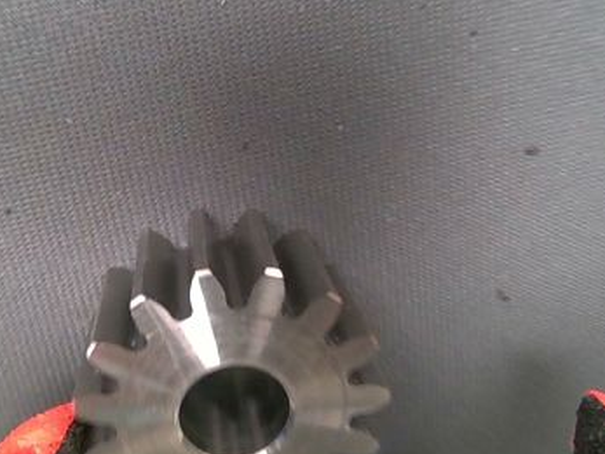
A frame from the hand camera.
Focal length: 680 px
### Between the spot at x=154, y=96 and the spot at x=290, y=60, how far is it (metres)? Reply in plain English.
Going straight from the spot at x=290, y=60 to the spot at x=154, y=96 covers 0.021 metres.

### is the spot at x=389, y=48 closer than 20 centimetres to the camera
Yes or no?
yes

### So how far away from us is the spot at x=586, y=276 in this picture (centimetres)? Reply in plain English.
The z-distance from the camera to the spot at x=586, y=276 is 12.2 centimetres.

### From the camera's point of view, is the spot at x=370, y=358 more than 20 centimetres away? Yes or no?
no

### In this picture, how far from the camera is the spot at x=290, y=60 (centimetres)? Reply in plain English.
The z-distance from the camera to the spot at x=290, y=60 is 10.0 centimetres.

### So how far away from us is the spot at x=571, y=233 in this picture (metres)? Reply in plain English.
The spot at x=571, y=233 sits 0.118 metres from the camera.

